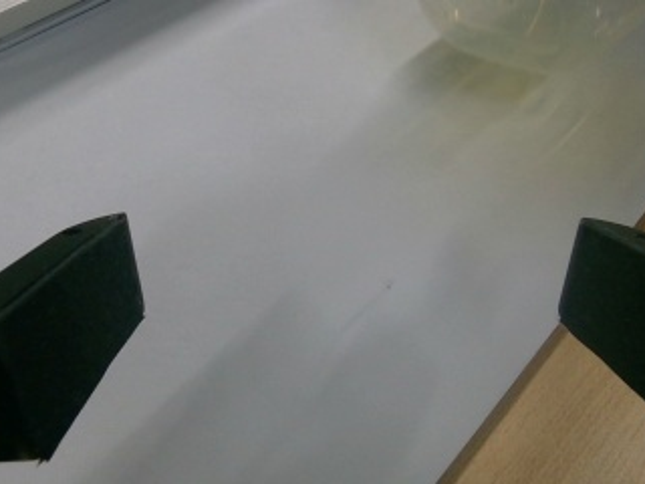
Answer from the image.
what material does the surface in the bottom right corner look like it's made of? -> wood
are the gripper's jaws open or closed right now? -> open
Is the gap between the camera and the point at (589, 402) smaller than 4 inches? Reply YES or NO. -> NO
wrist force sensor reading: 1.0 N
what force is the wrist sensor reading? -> 1.0 N
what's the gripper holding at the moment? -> it isn't holding anything, there's just empty space between the jaws.
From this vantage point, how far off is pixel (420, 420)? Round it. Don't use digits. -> Five inches
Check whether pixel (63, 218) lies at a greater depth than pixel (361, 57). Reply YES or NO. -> NO
